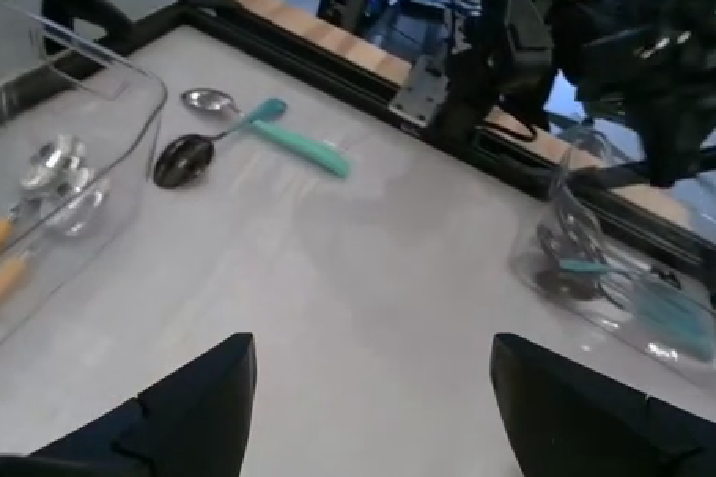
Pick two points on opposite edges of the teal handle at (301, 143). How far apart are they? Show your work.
True size: about 11.1 cm
Opposite edges: (258, 121), (348, 168)
Size in the image = sqrt((348 - 258)^2 + (168 - 121)^2) = 102 px
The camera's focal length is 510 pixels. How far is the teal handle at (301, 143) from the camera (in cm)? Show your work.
Depth = focal length * true size / size in the image = 510 * 11.1 / 102 = 55.5 cm
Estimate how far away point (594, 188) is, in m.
0.641
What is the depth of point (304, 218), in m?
0.488
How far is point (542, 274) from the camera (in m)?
0.535
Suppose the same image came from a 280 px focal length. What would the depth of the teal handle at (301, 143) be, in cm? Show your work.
Depth = focal length * true size / size in the image = 280 * 11.1 / 102 = 30.5 cm
